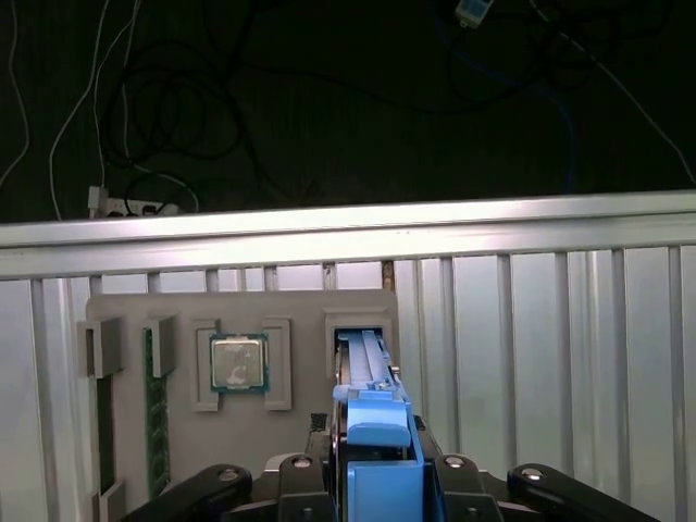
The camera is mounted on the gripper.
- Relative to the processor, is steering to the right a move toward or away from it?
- away from
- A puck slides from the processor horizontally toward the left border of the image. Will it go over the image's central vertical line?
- no
